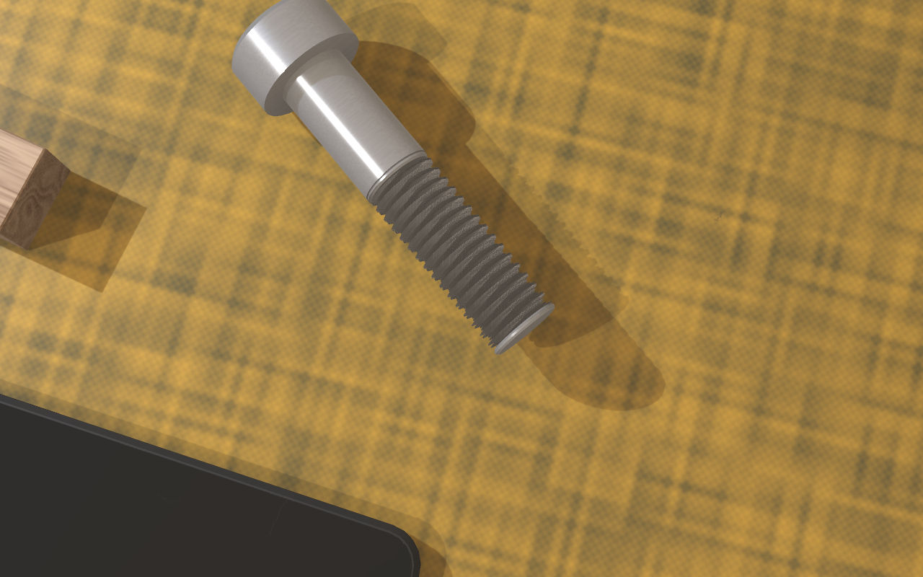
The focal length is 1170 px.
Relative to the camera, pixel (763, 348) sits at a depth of 30.9 cm.
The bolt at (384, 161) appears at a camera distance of 29.2 cm.
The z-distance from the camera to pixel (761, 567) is 29.8 cm.
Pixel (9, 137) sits 29.7 cm from the camera.
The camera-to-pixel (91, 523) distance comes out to 29.1 cm.
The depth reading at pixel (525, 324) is 28.4 cm.
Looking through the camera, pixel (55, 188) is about 31.2 cm away.
